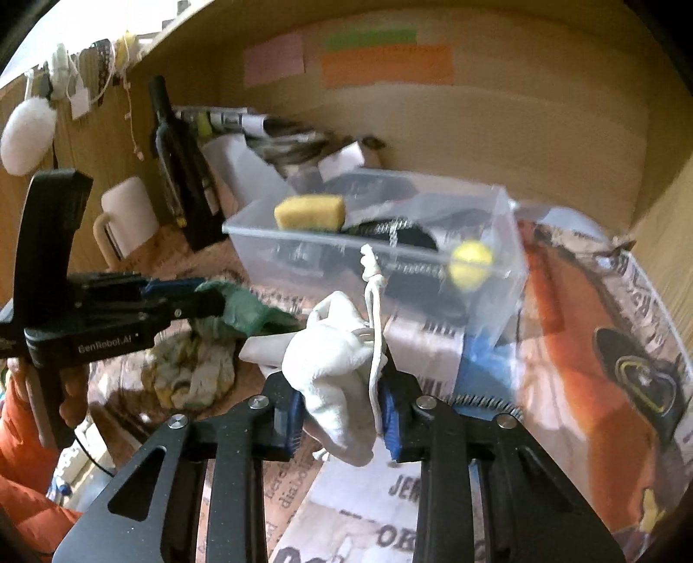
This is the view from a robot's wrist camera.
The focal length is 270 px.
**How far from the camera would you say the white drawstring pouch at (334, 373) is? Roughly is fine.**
About 8 cm from the camera.

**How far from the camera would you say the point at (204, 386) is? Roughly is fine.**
About 16 cm from the camera.

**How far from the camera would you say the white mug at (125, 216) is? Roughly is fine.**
About 30 cm from the camera.

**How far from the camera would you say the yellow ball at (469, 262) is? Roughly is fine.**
About 15 cm from the camera.

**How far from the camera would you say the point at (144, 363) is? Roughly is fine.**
About 18 cm from the camera.

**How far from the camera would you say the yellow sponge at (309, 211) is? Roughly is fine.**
About 24 cm from the camera.

